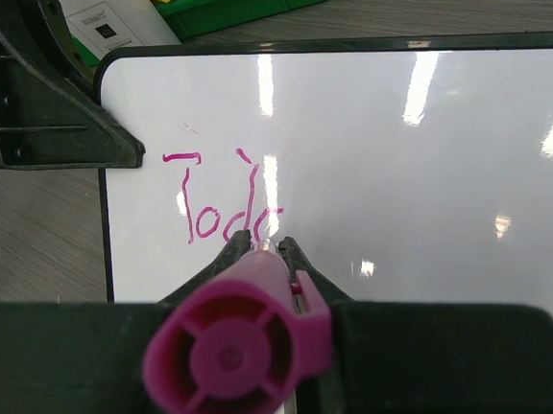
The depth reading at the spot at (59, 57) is 225 millimeters.
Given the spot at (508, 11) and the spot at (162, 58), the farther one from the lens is the spot at (508, 11).
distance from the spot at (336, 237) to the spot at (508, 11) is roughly 308 millimeters
